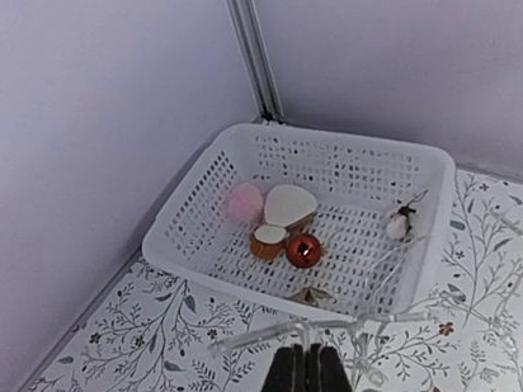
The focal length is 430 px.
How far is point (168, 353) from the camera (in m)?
0.50
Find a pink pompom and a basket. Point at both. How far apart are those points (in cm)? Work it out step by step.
Pink pompom: at (245, 202), depth ≈ 61.7 cm
Basket: at (361, 176), depth ≈ 60.8 cm
Gap across the image ≈ 16.9 cm
Depth gap = 61.7 - 60.8 = 0.9 cm
Total distance = √(gap across the image² + depth gap²) = √(16.9² + 0.9²) = 16.9 cm
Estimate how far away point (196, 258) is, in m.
0.58
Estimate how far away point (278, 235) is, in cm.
58.9
